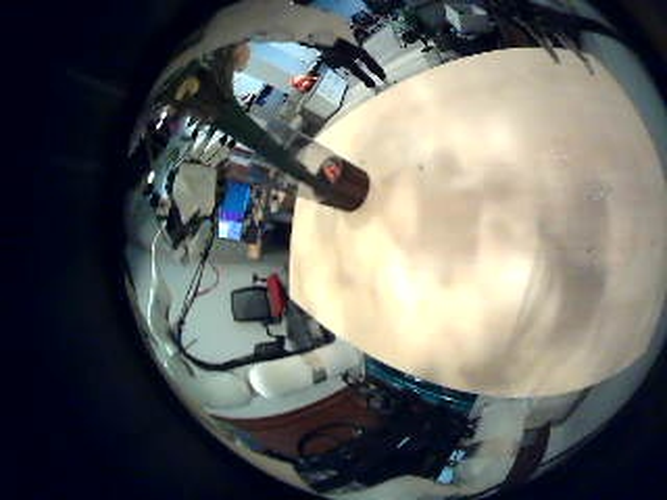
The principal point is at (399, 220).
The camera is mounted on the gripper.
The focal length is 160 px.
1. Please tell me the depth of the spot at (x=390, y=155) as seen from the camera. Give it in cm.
Around 34.9 centimetres.
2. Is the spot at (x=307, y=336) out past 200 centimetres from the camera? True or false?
False.
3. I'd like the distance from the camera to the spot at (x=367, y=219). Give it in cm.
Around 35.6 centimetres.
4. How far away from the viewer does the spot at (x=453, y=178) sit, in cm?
Around 25.7 centimetres.
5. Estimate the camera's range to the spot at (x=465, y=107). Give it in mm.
Around 259 millimetres.
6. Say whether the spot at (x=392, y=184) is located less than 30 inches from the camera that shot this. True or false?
True.
